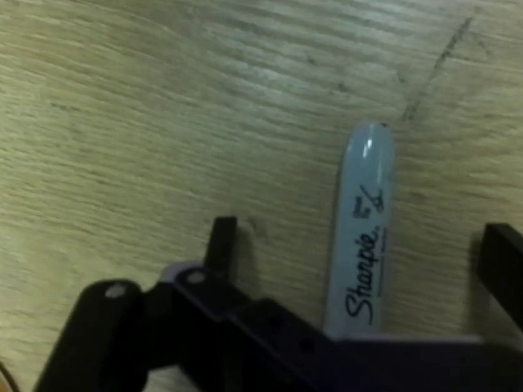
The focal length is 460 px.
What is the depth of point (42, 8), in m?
0.18
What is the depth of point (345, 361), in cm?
7.9
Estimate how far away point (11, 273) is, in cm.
18.4
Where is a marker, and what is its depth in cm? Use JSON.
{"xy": [353, 314], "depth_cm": 15.8}
